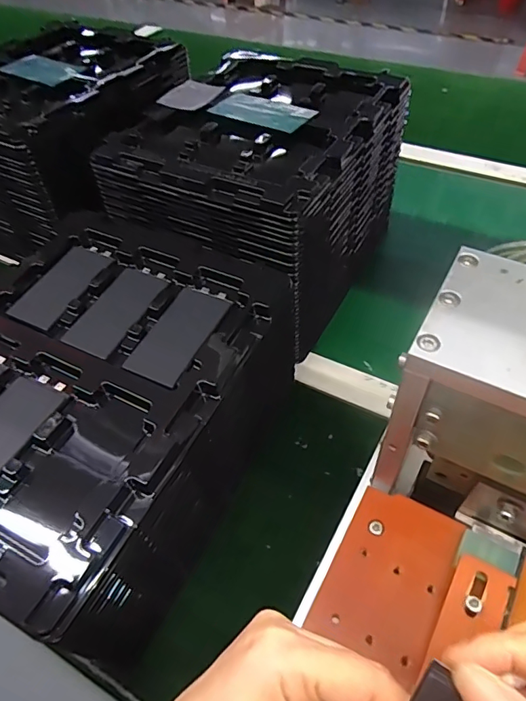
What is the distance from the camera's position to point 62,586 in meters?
0.25

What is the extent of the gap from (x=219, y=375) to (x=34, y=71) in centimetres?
47.9

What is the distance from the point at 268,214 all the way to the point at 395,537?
247mm

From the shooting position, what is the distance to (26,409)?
1.052ft

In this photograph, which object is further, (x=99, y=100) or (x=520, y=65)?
(x=520, y=65)

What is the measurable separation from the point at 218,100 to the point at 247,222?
18.4cm

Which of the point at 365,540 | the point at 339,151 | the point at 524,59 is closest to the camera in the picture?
the point at 365,540

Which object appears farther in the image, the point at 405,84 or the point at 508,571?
the point at 405,84

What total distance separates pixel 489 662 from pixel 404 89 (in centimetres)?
50.3

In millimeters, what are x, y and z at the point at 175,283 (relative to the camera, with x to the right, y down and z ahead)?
(-70, -53, 387)

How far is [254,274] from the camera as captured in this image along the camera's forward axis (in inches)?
14.67

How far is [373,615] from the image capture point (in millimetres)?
271

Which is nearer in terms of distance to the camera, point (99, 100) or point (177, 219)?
point (177, 219)

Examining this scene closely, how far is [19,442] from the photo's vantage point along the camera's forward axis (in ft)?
0.99

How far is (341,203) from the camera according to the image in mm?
450

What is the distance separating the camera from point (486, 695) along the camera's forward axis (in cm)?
15.9

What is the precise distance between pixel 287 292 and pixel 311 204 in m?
0.08

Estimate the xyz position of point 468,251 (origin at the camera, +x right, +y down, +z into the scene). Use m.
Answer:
(0.104, -0.050, 0.247)

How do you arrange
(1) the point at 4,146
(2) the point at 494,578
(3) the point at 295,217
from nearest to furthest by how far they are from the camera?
(2) the point at 494,578 → (3) the point at 295,217 → (1) the point at 4,146

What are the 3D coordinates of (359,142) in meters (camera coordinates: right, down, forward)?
(0.089, -0.192, 0.451)

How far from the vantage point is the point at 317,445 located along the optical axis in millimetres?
456

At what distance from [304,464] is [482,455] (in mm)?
228

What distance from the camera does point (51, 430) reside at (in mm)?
307
